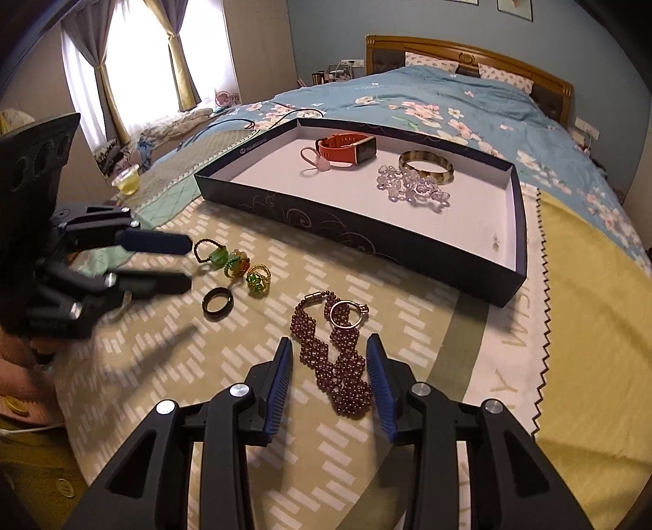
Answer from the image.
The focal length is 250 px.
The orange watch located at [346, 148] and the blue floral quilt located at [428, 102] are 27.7 in apart.
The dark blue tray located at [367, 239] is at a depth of 6.3 in.
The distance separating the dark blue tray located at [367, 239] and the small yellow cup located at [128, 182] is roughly 15.7 in.
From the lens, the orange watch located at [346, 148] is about 9.2 in away.
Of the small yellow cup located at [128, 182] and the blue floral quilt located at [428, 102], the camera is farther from the blue floral quilt.
